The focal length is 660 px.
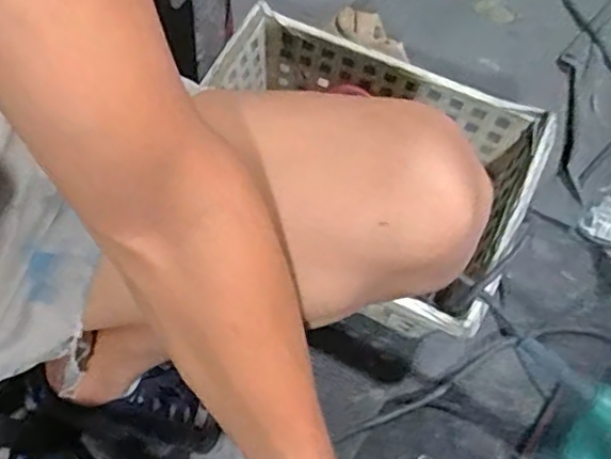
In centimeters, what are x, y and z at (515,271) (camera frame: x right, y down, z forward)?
(22.3, 4.5, 76.3)

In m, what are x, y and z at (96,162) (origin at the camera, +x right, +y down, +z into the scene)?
(-0.080, -0.025, 0.238)

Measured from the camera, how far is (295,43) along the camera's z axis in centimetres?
71.9

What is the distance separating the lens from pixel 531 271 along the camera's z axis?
2.495ft

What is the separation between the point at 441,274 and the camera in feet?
1.15

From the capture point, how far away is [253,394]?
320mm

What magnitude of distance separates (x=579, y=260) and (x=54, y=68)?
0.68m

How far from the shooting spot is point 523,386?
69.8 cm

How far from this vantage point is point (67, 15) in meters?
0.20

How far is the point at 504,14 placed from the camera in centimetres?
89.1

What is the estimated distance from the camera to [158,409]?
0.58m

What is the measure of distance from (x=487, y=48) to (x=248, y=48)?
0.35 meters

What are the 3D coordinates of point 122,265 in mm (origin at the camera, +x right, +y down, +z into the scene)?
(-87, 16, 296)

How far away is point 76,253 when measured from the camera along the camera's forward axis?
1.255ft
